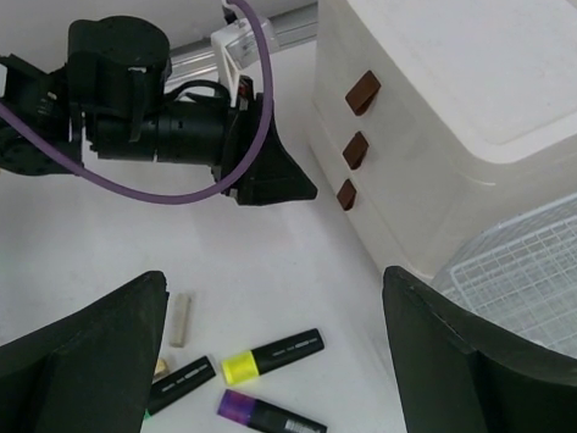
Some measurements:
When pixel 114,283 and pixel 459,176 are compared by distance to the camera, the closer is pixel 459,176.
Between pixel 127,216 and pixel 409,78, the one closer to the camera is pixel 409,78.
Between pixel 348,177 and pixel 548,193, the one that lies farther from the camera is pixel 348,177.
In camera coordinates, pixel 481,175 has a depth of 320 millimetres.
